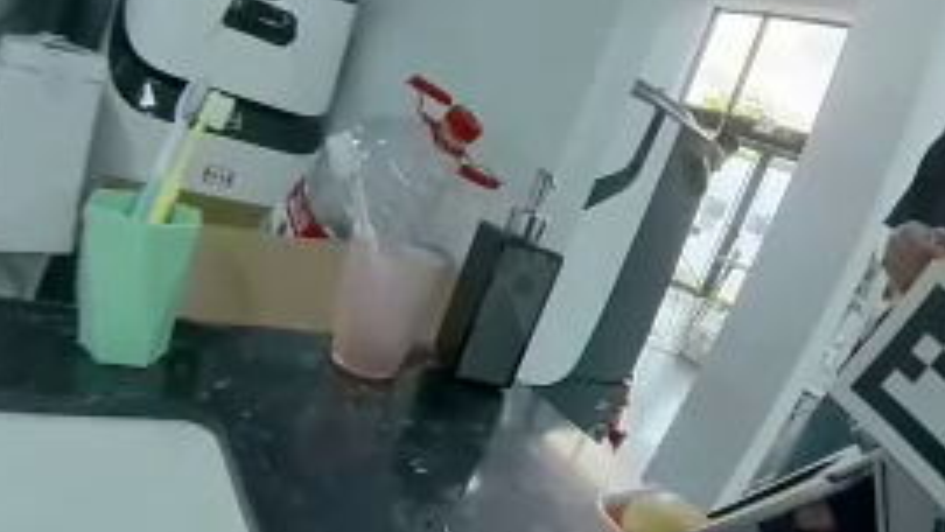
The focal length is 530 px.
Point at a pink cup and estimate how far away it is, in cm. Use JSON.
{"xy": [386, 299], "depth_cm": 38.3}
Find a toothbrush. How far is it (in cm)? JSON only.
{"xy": [215, 117], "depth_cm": 31.8}
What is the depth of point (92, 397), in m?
0.247
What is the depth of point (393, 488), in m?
0.281
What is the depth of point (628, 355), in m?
1.530
